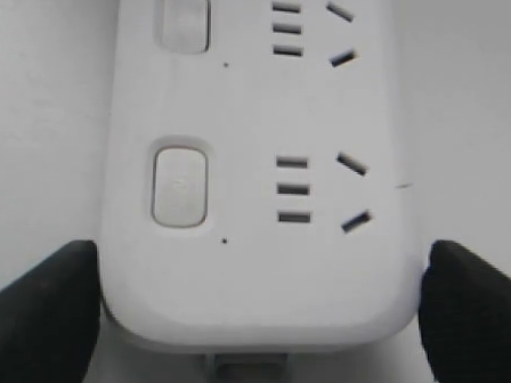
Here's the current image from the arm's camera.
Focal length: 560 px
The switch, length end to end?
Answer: 1.6 centimetres
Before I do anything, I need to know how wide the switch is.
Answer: 1.0 centimetres
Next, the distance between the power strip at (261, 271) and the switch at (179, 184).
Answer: 2.3 centimetres
